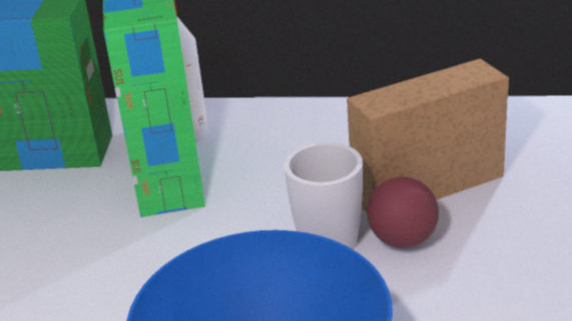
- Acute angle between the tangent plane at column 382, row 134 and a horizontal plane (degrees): 90
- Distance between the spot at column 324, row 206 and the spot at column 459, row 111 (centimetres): 15
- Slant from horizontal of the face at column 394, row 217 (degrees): 63
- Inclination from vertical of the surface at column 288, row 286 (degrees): 35
